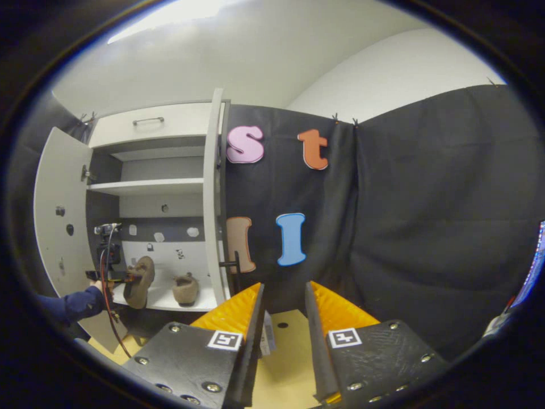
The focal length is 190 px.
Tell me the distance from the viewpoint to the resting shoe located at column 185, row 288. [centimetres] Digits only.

48.3

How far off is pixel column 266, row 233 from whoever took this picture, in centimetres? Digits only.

86.1

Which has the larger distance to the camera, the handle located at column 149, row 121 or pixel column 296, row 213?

pixel column 296, row 213

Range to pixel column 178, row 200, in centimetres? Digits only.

74.3

